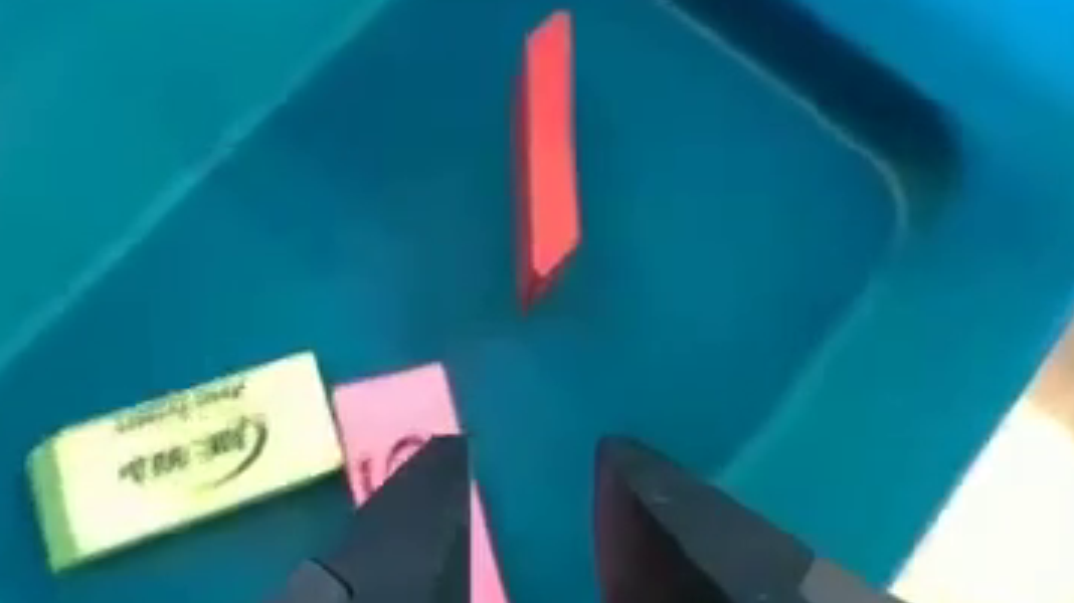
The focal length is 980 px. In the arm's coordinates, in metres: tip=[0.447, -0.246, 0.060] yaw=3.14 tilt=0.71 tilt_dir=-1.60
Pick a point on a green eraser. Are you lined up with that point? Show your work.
Green eraser: pixel (182, 462)
Spot straight below the gripper: (503, 539)
Offset right in the picture ≈ -0.052 m
Offset up in the picture ≈ 0.011 m
Picture right, in the arm's axes = (cos(yaw), sin(yaw)) = (cos(3.14), sin(3.14)) = (-1.000, 0.002)
Picture up, in the arm's axes = (-sin(yaw), cos(yaw)) = (-0.002, -1.000)
Move = offset right * picture right + offset up * picture up = -0.052 * (-1.000, 0.002) + 0.011 * (-0.002, -1.000) = (0.052, -0.011) m
Target = tip + move = (0.447, -0.246) + (0.052, -0.011) = (0.499, -0.257) m
Distance to move = sqrt(0.052^2 + (-0.011)^2) = 0.053 m
Lined up (within 0.02 m)? 0.053 >= 0.02, so no
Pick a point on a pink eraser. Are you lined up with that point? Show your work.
Pink eraser: pixel (396, 411)
Spot straight below the gripper: (503, 539)
Offset right in the picture ≈ -0.018 m
Offset up in the picture ≈ 0.020 m
Picture right, in the arm's axes = (cos(yaw), sin(yaw)) = (cos(3.14), sin(3.14)) = (-1.000, 0.002)
Picture up, in the arm's axes = (-sin(yaw), cos(yaw)) = (-0.002, -1.000)
Move = offset right * picture right + offset up * picture up = -0.018 * (-1.000, 0.002) + 0.020 * (-0.002, -1.000) = (0.018, -0.020) m
Target = tip + move = (0.447, -0.246) + (0.018, -0.020) = (0.465, -0.266) m
Distance to move = sqrt(0.018^2 + (-0.020)^2) = 0.027 m
Lined up (within 0.02 m)? 0.027 >= 0.02, so no
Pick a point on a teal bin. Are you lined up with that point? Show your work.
Teal bin: pixel (975, 34)
Spot straight below the gripper: (503, 539)
Offset right in the picture ≈ 0.075 m
Offset up in the picture ≈ 0.075 m
Picture right, in the arm's axes = (cos(yaw), sin(yaw)) = (cos(3.14), sin(3.14)) = (-1.000, 0.002)
Picture up, in the arm's axes = (-sin(yaw), cos(yaw)) = (-0.002, -1.000)
Move = offset right * picture right + offset up * picture up = 0.075 * (-1.000, 0.002) + 0.075 * (-0.002, -1.000) = (-0.075, -0.075) m
Target = tip + move = (0.447, -0.246) + (-0.075, -0.075) = (0.372, -0.321) m
Distance to move = sqrt((-0.075)^2 + (-0.075)^2) = 0.106 m
Lined up (within 0.02 m)? 0.106 >= 0.02, so no
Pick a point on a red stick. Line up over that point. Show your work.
Red stick: pixel (544, 155)
Spot straight below the gripper: (503, 539)
Offset right in the picture ≈ 0.006 m
Offset up in the picture ≈ 0.060 m
Picture right, in the arm's axes = (cos(yaw), sin(yaw)) = (cos(3.14), sin(3.14)) = (-1.000, 0.002)
Picture up, in the arm's axes = (-sin(yaw), cos(yaw)) = (-0.002, -1.000)
Move = offset right * picture right + offset up * picture up = 0.006 * (-1.000, 0.002) + 0.060 * (-0.002, -1.000) = (-0.006, -0.060) m
Target = tip + move = (0.447, -0.246) + (-0.006, -0.060) = (0.441, -0.306) m
Distance to move = sqrt((-0.006)^2 + (-0.060)^2) = 0.060 m
Lined up before moving (within 0.02 m)? 0.060 >= 0.02, so no
